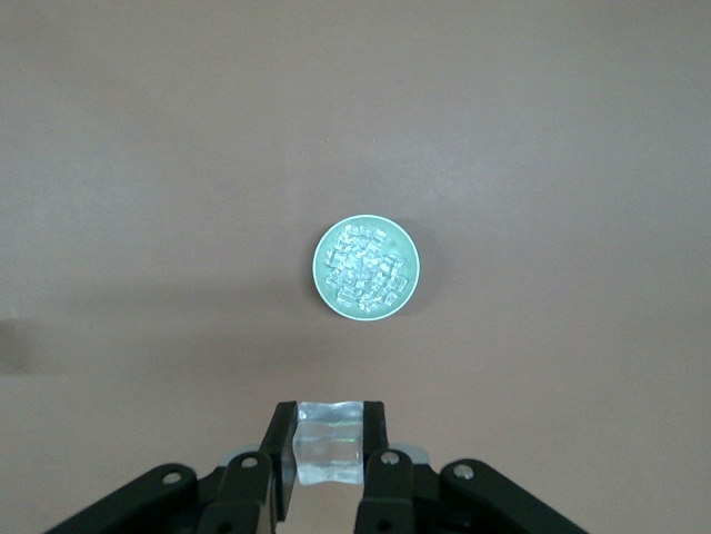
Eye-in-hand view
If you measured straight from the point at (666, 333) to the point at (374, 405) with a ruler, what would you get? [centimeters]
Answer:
62.9 centimeters
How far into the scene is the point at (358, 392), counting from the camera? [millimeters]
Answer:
619 millimeters
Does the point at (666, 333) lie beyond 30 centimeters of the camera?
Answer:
Yes
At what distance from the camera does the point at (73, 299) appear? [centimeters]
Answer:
60.6 centimeters
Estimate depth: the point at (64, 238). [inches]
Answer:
23.5 inches
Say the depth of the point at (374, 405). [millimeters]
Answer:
154 millimeters
